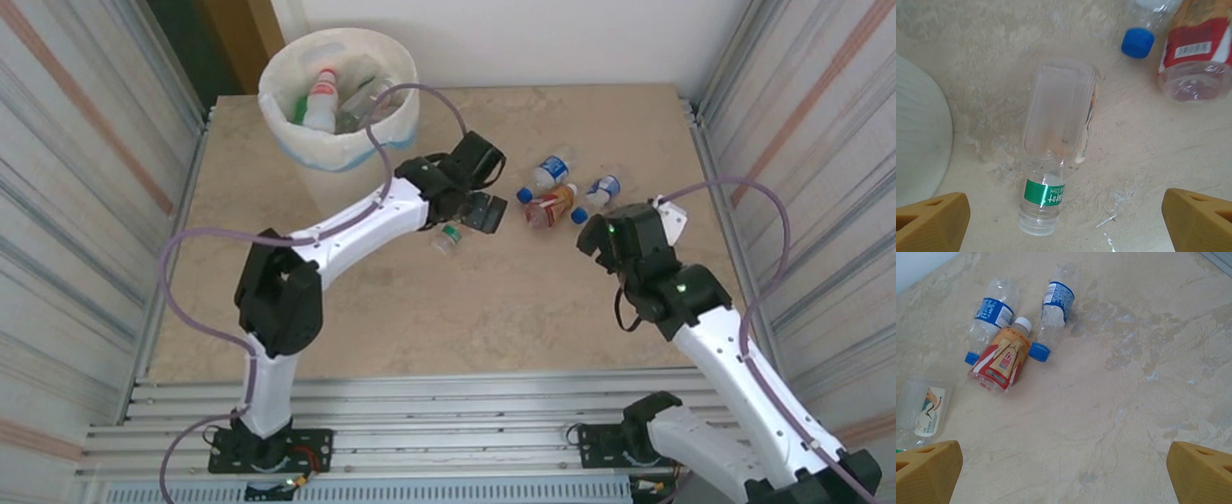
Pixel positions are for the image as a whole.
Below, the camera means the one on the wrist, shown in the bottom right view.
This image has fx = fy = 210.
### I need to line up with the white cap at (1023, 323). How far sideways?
The lateral shift required before the jaws line up with the white cap at (1023, 323) is 6.8 centimetres to the left.

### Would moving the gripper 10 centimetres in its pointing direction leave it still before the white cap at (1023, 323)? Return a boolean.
True

